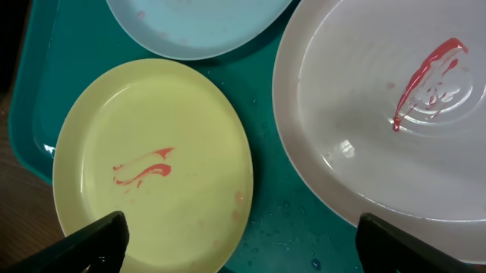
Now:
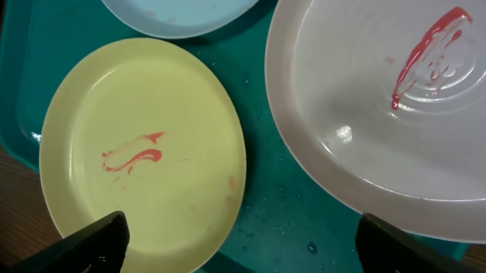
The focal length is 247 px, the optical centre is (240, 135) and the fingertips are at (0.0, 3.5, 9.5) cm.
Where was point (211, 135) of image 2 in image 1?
[219, 151]
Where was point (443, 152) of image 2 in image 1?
[443, 173]
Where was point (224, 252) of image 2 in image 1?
[229, 267]
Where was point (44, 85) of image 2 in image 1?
[59, 100]
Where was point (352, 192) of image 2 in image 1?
[355, 209]
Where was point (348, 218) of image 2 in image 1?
[350, 235]
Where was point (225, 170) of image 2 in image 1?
[232, 186]
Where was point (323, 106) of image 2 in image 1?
[327, 122]
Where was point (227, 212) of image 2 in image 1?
[233, 227]
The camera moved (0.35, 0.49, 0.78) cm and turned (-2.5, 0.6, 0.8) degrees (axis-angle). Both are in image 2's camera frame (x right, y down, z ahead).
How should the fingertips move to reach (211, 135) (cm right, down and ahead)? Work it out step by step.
Match in image 1: (219, 151)
Lens distortion: small
With the camera's turn undone = (219, 151) rotated by (2.5, -0.6, -0.8) degrees = (217, 141)
Disparity in x = 217 - 211 = 6 px, too small to triangulate
Depth by eye ~ 18.6 cm
Right of the camera = (x - centre x) * depth / focal length = (211 - 240) * 18.6 / 247 = -2.2 cm
Down from the camera = (y - centre y) * depth / focal length = (135 - 135) * 18.6 / 247 = 0.0 cm
Offset = (right, down, depth) - fingertips = (-2.2, 0.0, 18.6) - (0.0, 3.5, 9.5) = (-2.2, -3.5, 9.1) cm
Between the fingers? no
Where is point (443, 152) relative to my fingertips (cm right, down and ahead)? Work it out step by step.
Match in image 1: (443, 173)
Lens distortion: small
With the camera's turn undone = (443, 173) rotated by (2.5, -0.6, -0.8) degrees = (438, 159)
Disparity in y = 159 - 152 = 7 px, too small to triangulate
Depth by eye ~ 13.6 cm
Right of the camera = (x - centre x) * depth / focal length = (443 - 240) * 13.6 / 247 = 11.2 cm
Down from the camera = (y - centre y) * depth / focal length = (152 - 135) * 13.6 / 247 = 0.9 cm
Offset = (right, down, depth) - fingertips = (11.2, 0.9, 13.6) - (0.0, 3.5, 9.5) = (11.2, -2.6, 4.1) cm
Between the fingers? no
